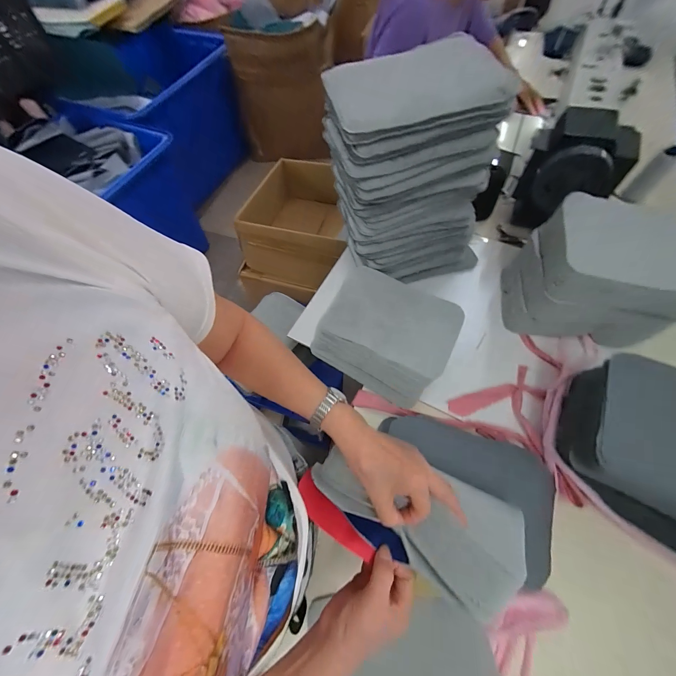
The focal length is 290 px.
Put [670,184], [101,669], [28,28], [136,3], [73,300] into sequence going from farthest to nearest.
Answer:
[136,3] > [28,28] > [670,184] > [73,300] > [101,669]

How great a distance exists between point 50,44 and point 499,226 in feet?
5.828

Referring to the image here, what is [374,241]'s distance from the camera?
53.5cm

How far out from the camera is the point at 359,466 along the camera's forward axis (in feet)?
1.010

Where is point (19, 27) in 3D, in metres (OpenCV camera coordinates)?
(-1.160, -1.129, 1.072)

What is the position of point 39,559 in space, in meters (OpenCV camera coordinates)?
(-0.110, 0.081, 0.108)

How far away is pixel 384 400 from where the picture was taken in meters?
0.539

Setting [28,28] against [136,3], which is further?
[136,3]

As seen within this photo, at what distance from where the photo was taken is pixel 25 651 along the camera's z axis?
0.103 metres

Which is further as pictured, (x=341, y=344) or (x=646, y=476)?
(x=341, y=344)

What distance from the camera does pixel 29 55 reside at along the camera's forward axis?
1100 mm

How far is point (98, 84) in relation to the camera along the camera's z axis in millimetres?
1381

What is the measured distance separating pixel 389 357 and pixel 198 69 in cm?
216.4

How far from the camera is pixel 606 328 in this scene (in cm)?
50.2

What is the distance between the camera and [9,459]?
109mm

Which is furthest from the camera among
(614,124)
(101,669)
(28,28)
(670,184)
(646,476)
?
(28,28)

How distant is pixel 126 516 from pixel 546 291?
1.888ft

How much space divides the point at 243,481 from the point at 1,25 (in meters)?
1.846

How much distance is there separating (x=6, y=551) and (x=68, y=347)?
0.257 feet

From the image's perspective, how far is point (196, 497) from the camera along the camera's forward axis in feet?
0.519

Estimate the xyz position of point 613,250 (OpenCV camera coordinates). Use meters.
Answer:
(0.503, -0.160, 0.537)

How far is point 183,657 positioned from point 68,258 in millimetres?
196

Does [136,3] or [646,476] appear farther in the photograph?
[136,3]
